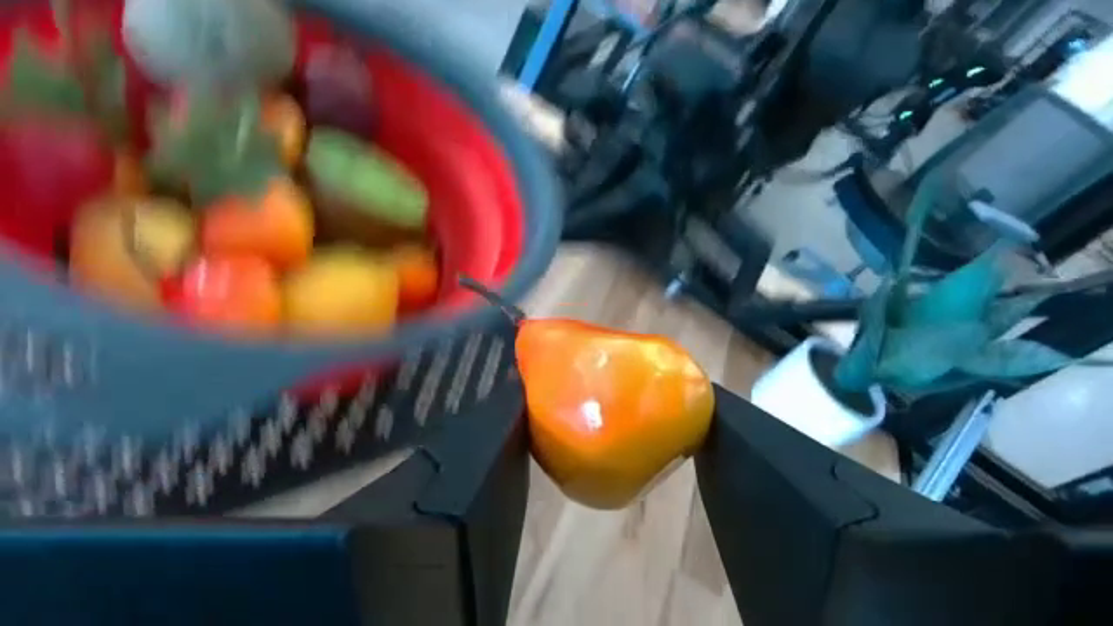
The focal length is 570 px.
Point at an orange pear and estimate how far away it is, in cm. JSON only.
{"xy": [613, 409], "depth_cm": 8.3}
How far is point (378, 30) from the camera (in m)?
0.26
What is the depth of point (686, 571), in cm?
40.4
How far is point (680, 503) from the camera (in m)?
0.44
